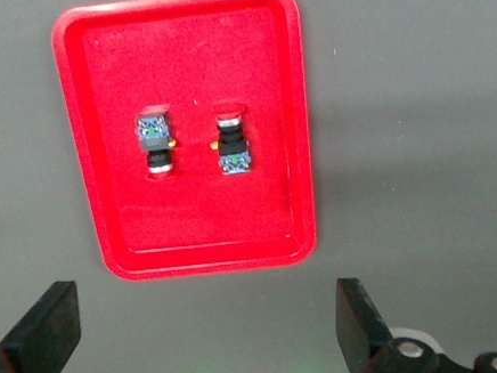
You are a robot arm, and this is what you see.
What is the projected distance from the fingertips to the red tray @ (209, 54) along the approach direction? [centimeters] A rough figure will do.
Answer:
Approximately 35 centimeters.
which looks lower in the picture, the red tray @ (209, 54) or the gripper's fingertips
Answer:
The gripper's fingertips.
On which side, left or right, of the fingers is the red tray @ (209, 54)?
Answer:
Left!
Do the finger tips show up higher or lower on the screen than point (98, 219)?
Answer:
Lower.
